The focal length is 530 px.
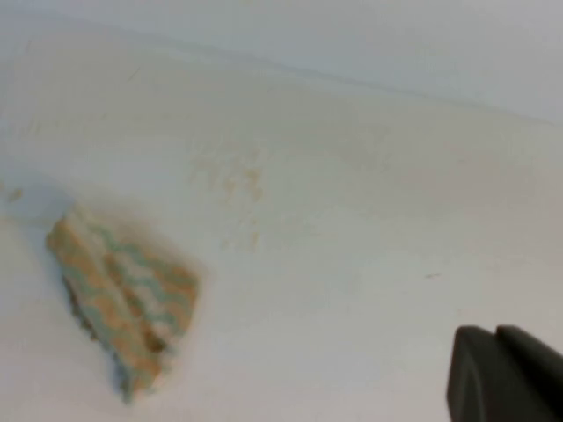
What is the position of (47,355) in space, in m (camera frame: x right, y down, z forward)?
(-0.137, 0.084, 0.324)

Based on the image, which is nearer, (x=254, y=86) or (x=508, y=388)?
(x=508, y=388)

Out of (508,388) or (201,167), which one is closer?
(508,388)

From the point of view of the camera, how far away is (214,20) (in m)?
0.467

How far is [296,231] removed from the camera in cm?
37.5

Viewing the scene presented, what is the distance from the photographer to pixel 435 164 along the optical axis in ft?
1.373

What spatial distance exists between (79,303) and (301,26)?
0.941ft

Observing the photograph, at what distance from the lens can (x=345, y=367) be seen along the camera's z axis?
0.331 meters

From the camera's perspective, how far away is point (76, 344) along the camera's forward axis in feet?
1.076

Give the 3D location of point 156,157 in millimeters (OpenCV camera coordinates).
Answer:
(-91, -46, 411)

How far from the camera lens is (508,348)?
0.101 meters

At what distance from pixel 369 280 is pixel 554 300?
0.127 m

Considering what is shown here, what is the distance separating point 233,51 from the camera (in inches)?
19.11

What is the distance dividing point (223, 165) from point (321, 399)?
0.600 feet

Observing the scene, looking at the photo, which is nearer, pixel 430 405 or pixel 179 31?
pixel 430 405

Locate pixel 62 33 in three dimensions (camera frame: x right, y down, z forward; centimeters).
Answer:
(-19.0, -16.5, 48.1)

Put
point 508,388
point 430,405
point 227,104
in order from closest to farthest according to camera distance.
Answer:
point 508,388 → point 430,405 → point 227,104

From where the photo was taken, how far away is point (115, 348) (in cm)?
32.5

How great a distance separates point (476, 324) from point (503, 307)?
2.5 cm

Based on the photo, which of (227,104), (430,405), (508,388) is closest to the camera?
(508,388)

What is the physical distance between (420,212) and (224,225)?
0.143 metres

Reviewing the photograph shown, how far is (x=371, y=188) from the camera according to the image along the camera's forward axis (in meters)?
0.398

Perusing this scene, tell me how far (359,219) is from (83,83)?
0.263 meters
